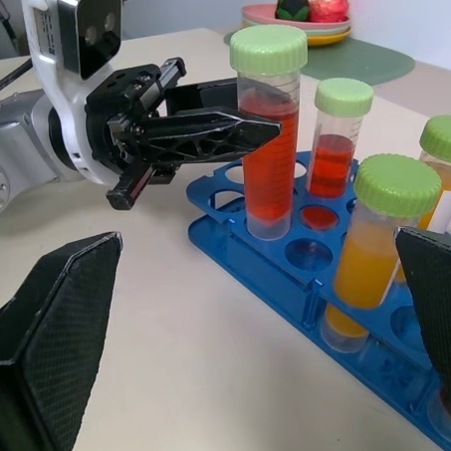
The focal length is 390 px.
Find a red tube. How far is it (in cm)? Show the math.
Position in the image: (268, 149)
Endpoints: (268, 26), (268, 238)
Apparent size = 238 - 26 = 212 px
Actual size ~ 11.8 cm
Depth = focal length * actual size / apparent size = 390 * 11.8 / 212 = 21.7 cm
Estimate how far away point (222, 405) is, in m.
0.206
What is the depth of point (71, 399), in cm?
7.0
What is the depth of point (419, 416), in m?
0.199
